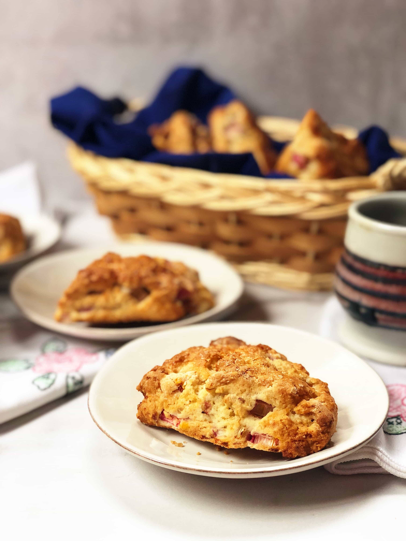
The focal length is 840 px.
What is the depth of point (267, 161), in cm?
68.3
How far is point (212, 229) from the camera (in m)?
0.658
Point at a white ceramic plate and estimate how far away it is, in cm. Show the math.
Location: (247, 461)
Opposite edges: (89, 403), (387, 398)
Size in pixels = √((387 − 89)² + (403 − 398)²) = 298 px
Actual size ≈ 16.4 cm
Distance = focal length × actual size / size in pixels = 840 × 16.4 / 298 = 46.2 cm
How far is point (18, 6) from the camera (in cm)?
84.4
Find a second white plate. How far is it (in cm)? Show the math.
Location: (66, 266)
Opposite edges: (12, 292), (241, 281)
Size in pixels = √((241 − 12)² + (292 − 281)²) = 229 px
Actual size ≈ 16.6 cm
Distance = focal length × actual size / size in pixels = 840 × 16.6 / 229 = 60.9 cm
